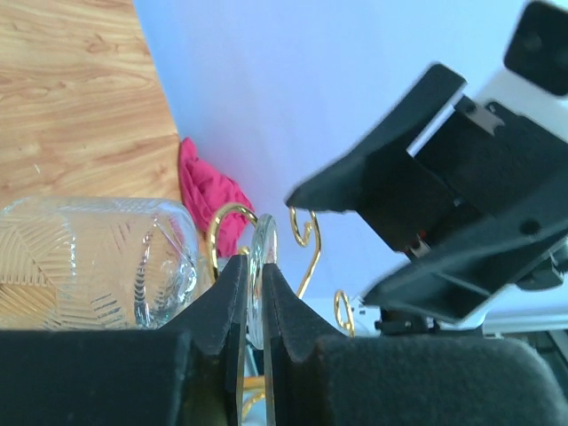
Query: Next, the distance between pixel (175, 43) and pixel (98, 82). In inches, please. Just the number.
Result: 10.3
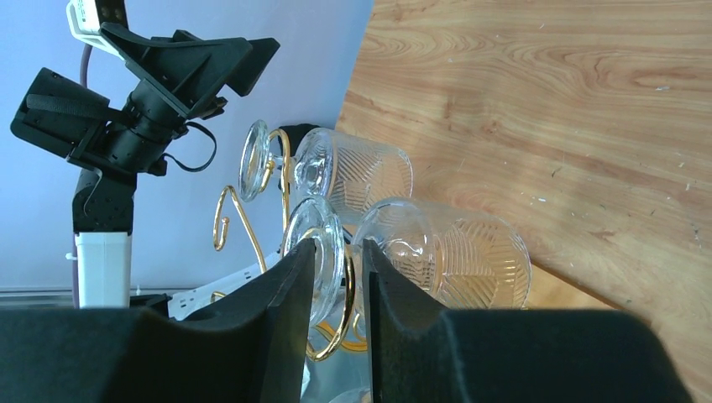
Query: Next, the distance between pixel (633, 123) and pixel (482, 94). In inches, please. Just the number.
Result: 7.7
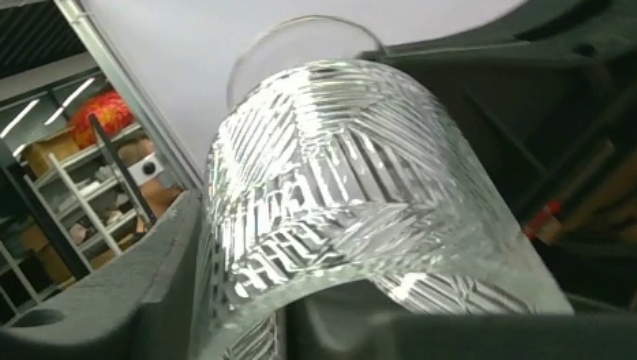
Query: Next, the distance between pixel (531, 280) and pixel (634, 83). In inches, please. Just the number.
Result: 5.4
